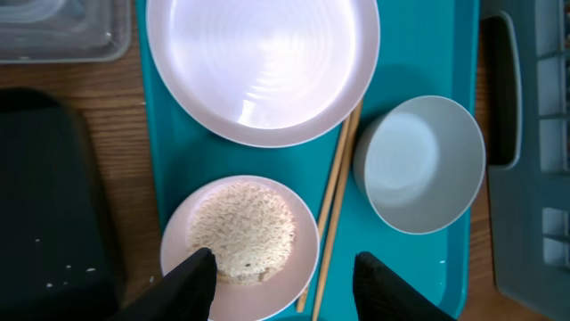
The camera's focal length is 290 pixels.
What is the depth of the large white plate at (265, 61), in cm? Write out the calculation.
Physical span ~ 17.3 cm
Opposite edges: (159, 73), (372, 73)
Apparent span = 372 - 159 = 213 px
Depth = focal length * physical span / apparent span = 290 * 17.3 / 213 = 23.6 cm
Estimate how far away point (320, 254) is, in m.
0.283
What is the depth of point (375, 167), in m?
0.282
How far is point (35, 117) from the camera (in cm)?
21.7
